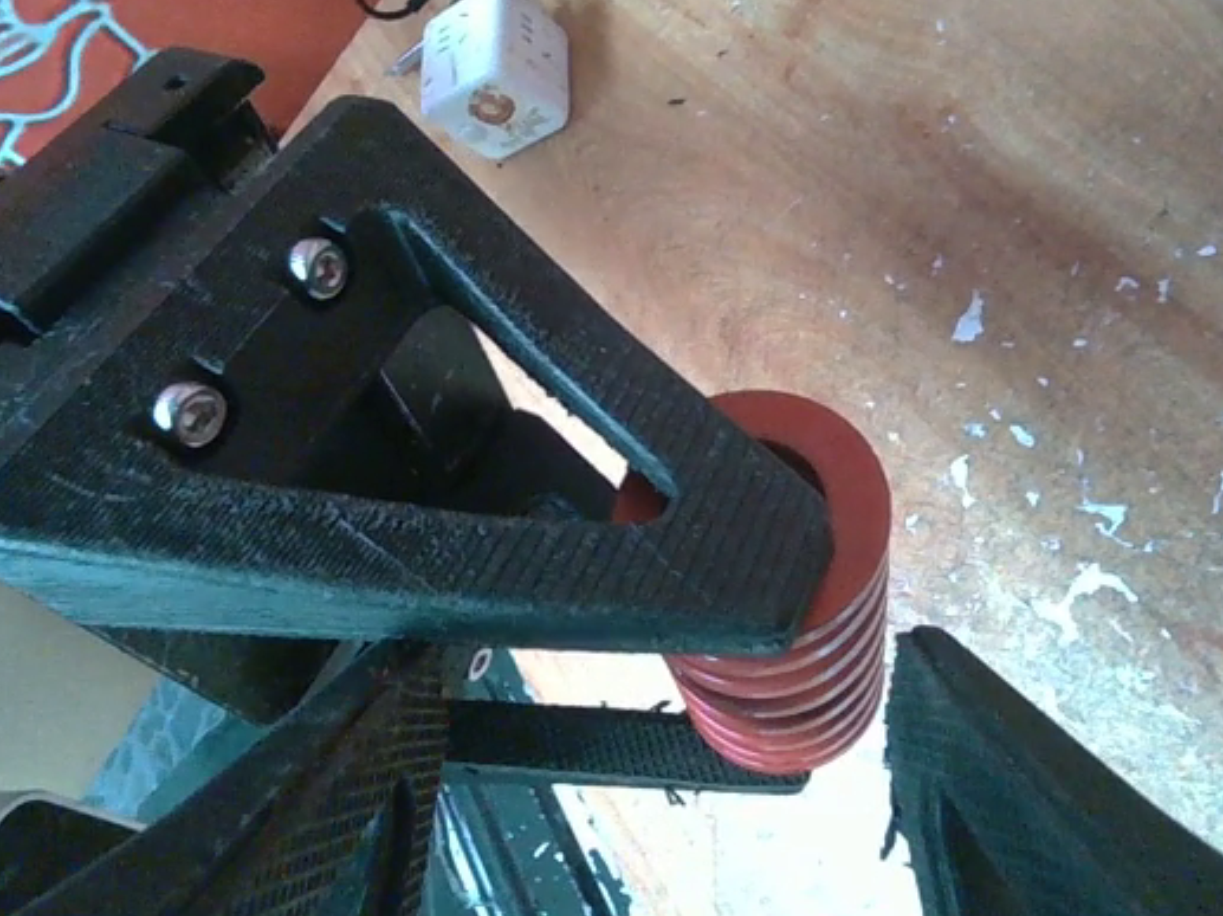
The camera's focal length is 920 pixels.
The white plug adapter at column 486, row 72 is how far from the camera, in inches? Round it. ~17 inches
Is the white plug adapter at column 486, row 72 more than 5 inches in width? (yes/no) no
